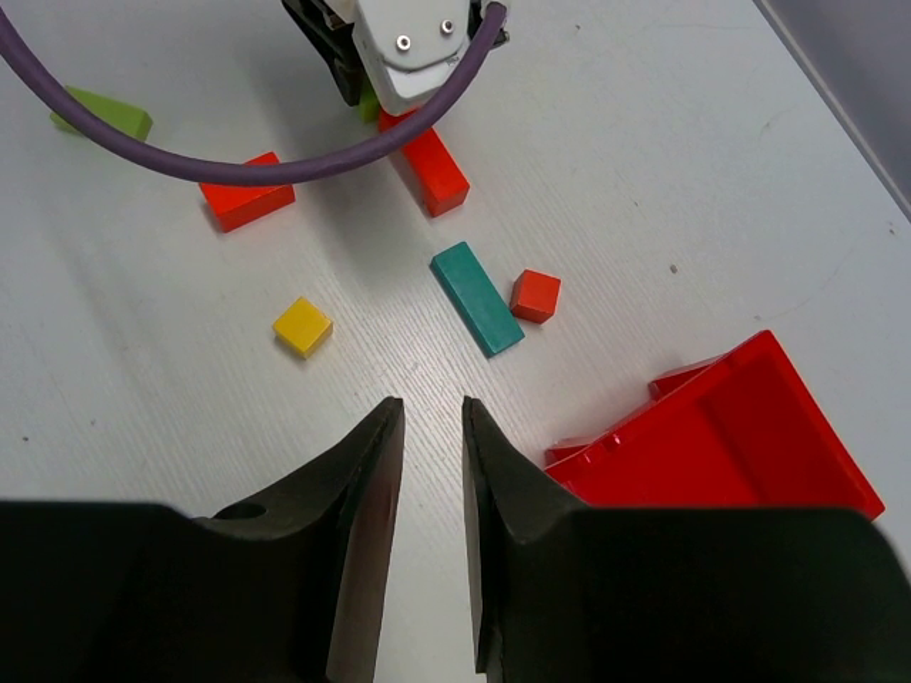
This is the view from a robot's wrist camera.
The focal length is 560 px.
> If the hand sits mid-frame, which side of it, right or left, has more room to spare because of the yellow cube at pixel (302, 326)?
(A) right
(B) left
A
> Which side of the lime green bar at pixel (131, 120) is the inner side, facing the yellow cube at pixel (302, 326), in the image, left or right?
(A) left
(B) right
B
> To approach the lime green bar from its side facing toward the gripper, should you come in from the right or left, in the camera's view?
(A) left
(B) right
B
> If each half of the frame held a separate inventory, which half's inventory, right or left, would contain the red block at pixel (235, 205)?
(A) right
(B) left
B
